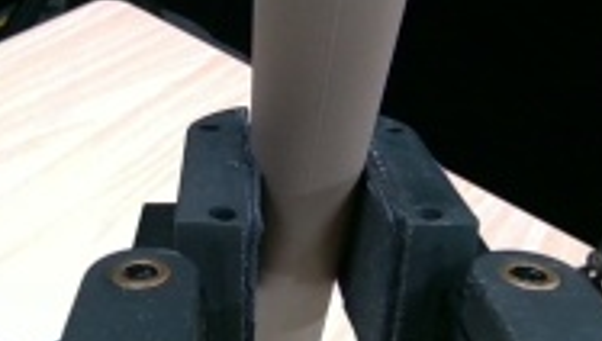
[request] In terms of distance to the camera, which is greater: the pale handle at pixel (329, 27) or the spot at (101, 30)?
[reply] The spot at (101, 30).
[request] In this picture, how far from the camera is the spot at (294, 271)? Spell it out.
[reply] Ten centimetres.
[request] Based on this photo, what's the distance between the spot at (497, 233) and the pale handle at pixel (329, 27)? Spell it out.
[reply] Forty-five centimetres.
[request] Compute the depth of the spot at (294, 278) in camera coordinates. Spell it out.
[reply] Ten centimetres.
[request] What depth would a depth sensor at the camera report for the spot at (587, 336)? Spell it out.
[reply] Seven centimetres.
